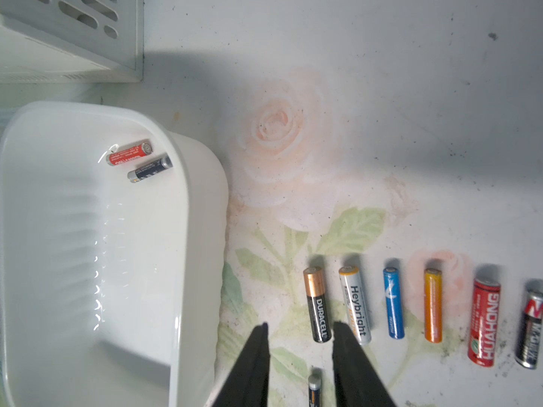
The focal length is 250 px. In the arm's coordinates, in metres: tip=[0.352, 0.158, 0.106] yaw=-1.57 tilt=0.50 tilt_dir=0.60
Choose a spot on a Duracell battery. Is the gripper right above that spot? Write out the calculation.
Duracell battery: pixel (314, 284)
Where the gripper would land: (331, 255)
Offset right in the picture ≈ -0.009 m
Offset up in the picture ≈ -0.017 m
Picture right, in the arm's axes = (cos(yaw), sin(yaw)) = (cos(-1.57), sin(-1.57)) = (0.001, -1.000)
Picture up, in the arm's axes = (-sin(yaw), cos(yaw)) = (1.000, 0.001)
Move = offset right × picture right + offset up × picture up = -0.009 × (0.001, -1.000) + (-0.017) × (1.000, 0.001) = (-0.017, 0.009) m
Goal = tip + move = (0.352, 0.158) + (-0.017, 0.009) = (0.335, 0.167) m
Length of the move = √((-0.017)² + 0.009²) = 0.019 m
Lined up (within 0.02 m)? 0.019 < 0.02, so yes
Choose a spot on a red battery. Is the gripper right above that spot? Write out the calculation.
Red battery: pixel (139, 150)
Where the gripper would land: (331, 255)
Offset right in the picture ≈ -0.162 m
Offset up in the picture ≈ 0.072 m
Picture right, in the arm's axes = (cos(yaw), sin(yaw)) = (cos(-1.57), sin(-1.57)) = (0.001, -1.000)
Picture up, in the arm's axes = (-sin(yaw), cos(yaw)) = (1.000, 0.001)
Move = offset right × picture right + offset up × picture up = -0.162 × (0.001, -1.000) + 0.072 × (1.000, 0.001) = (0.072, 0.162) m
Goal = tip + move = (0.352, 0.158) + (0.072, 0.162) = (0.424, 0.320) m
Length of the move = √(0.072² + 0.162²) = 0.177 m
Lined up (within 0.02 m)? 0.177 ≥ 0.02, so no
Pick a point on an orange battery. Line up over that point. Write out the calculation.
Orange battery: pixel (431, 277)
Where the gripper would land: (331, 255)
Offset right in the picture ≈ 0.065 m
Offset up in the picture ≈ -0.005 m
Picture right, in the arm's axes = (cos(yaw), sin(yaw)) = (cos(-1.57), sin(-1.57)) = (0.001, -1.000)
Picture up, in the arm's axes = (-sin(yaw), cos(yaw)) = (1.000, 0.001)
Move = offset right × picture right + offset up × picture up = 0.065 × (0.001, -1.000) + (-0.005) × (1.000, 0.001) = (-0.005, -0.065) m
Goal = tip + move = (0.352, 0.158) + (-0.005, -0.065) = (0.347, 0.093) m
Length of the move = √((-0.005)² + (-0.065)²) = 0.065 m
Lined up before moving (within 0.02 m)? 0.065 ≥ 0.02, so no
